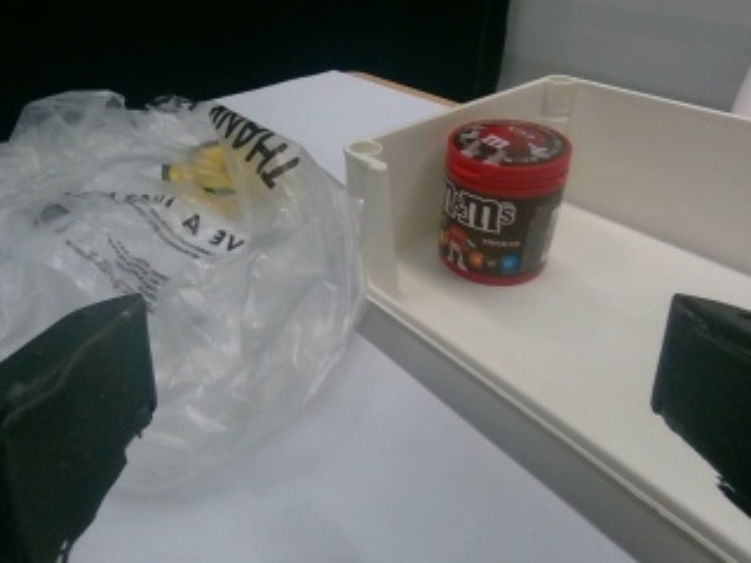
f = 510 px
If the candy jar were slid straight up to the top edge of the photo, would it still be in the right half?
Yes.
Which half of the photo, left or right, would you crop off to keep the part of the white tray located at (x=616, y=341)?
Left.
